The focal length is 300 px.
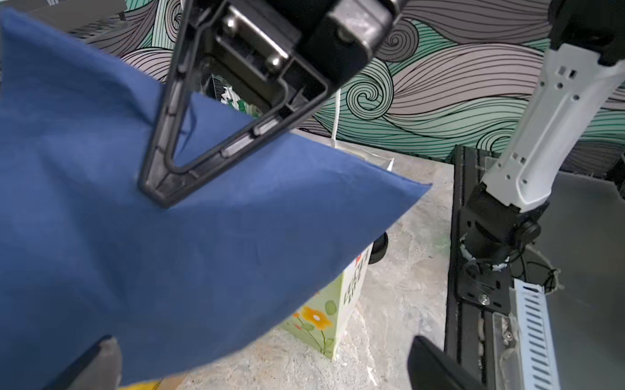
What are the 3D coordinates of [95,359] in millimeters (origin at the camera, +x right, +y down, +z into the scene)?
(-57, 40, 74)

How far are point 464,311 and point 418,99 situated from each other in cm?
46.6

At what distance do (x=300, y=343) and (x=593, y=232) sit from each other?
0.568 metres

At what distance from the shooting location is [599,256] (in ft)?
1.978

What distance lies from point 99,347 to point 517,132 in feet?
1.534

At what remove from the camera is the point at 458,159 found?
2.554 ft

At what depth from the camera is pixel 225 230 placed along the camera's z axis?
0.412ft

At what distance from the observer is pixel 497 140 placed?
0.785m

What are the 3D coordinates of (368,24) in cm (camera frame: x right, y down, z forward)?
(1.6, -4.7, 8.9)

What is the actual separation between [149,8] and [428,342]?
0.856m

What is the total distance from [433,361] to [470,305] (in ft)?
1.613

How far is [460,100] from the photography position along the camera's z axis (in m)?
0.753

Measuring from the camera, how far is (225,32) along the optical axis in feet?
0.357

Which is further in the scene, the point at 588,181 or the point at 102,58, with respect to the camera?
the point at 588,181

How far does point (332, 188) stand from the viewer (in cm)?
13.1

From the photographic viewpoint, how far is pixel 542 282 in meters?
0.552

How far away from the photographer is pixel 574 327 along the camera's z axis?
0.513 m

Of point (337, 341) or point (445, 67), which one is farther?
point (445, 67)

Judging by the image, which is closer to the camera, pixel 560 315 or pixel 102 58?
pixel 102 58

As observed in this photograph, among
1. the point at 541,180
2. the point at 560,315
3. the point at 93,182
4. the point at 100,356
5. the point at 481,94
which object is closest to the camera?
the point at 100,356

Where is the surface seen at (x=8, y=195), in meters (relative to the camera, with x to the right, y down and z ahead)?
(-0.121, 0.000, 0.102)

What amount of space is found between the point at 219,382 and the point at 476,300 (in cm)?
39.8

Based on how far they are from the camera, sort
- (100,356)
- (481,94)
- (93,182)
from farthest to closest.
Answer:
(481,94), (93,182), (100,356)
